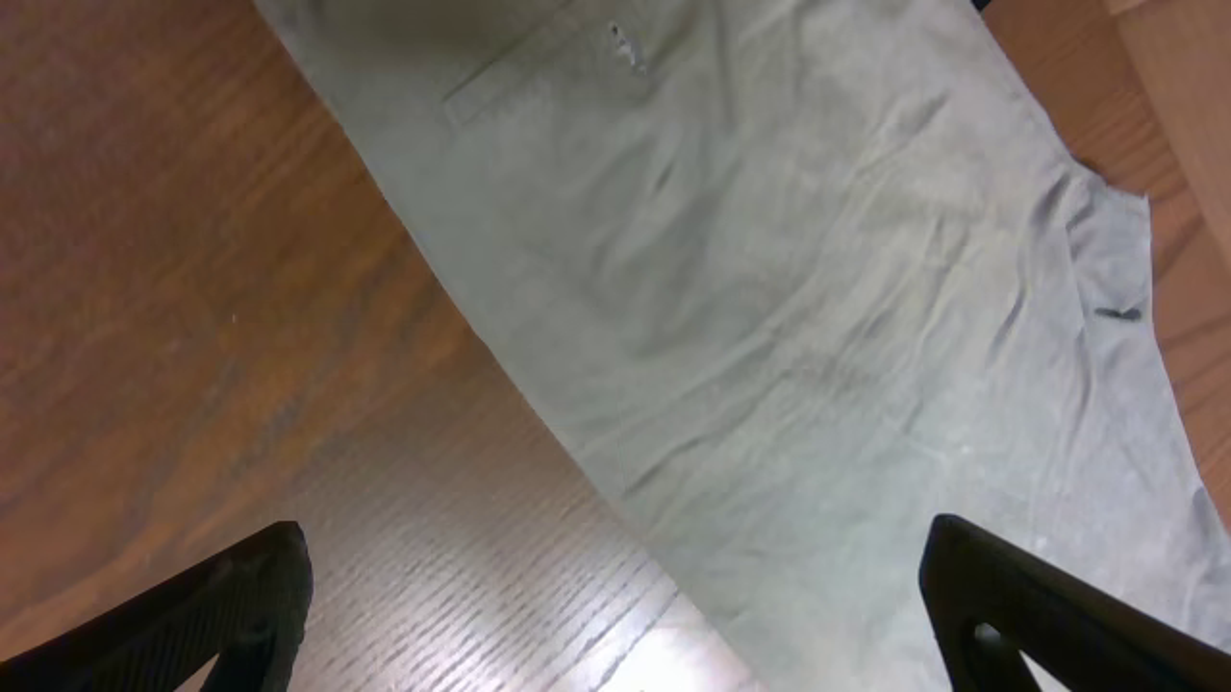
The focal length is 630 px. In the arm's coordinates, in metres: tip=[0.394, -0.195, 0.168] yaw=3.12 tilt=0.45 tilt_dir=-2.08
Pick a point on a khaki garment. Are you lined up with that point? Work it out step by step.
Khaki garment: at (808, 329)
Spot straight below the gripper: (517, 412)
Gap right in the image ≈ 0.122 m
Gap up in the image ≈ 0.036 m
Image right, in the arm's axes = (cos(yaw), sin(yaw)) = (cos(3.12), sin(3.12)) = (-1.000, 0.022)
Image up, in the arm's axes = (-sin(yaw), cos(yaw)) = (-0.022, -1.000)
Move = gap right × image right + gap up × image up = 0.122 × (-1.000, 0.022) + 0.036 × (-0.022, -1.000) = (-0.123, -0.033) m
New position = tip + move = (0.394, -0.195) + (-0.123, -0.033) = (0.271, -0.228) m
Length of the move = √((-0.123)² + (-0.033)²) = 0.127 m
Lined up (within 0.02 m)? 0.127 ≥ 0.02, so no
